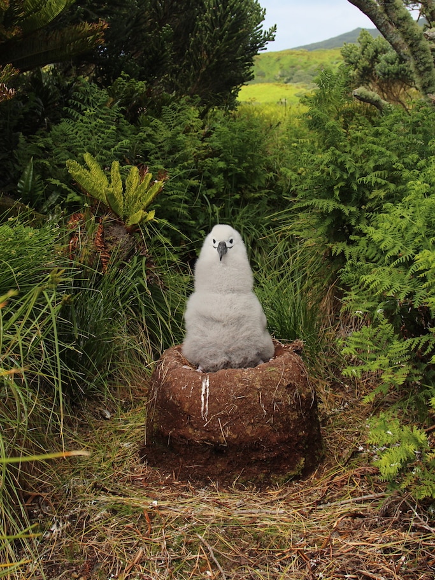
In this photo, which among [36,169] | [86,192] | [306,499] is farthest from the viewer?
[36,169]

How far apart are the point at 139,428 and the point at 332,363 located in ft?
5.77

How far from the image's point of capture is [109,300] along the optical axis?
166 inches

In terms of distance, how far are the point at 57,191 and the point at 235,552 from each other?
369 cm

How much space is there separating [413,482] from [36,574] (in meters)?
1.99

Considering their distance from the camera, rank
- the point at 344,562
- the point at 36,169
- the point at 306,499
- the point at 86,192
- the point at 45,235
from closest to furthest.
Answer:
the point at 344,562
the point at 306,499
the point at 45,235
the point at 86,192
the point at 36,169

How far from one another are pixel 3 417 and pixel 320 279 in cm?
302

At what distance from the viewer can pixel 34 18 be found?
4.94m

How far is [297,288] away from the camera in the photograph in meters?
4.89

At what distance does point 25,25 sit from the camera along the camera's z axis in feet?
16.3

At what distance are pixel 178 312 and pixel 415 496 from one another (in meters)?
2.52

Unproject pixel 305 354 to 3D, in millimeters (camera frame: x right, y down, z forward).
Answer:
(722, 534, 4480)

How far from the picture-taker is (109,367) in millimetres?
4234

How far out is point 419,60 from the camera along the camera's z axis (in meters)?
5.20

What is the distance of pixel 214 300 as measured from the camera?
3.28m

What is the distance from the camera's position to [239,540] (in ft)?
9.21

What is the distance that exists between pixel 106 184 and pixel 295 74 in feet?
63.2

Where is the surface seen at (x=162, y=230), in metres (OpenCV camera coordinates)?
(-0.53, -0.56, 5.20)

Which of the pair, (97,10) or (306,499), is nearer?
(306,499)

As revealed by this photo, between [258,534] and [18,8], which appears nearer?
[258,534]

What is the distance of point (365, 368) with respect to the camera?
9.94 feet

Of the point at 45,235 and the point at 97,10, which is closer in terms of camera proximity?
the point at 45,235

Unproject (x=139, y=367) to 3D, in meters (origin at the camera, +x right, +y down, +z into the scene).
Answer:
(-0.64, 0.63, 4.46)
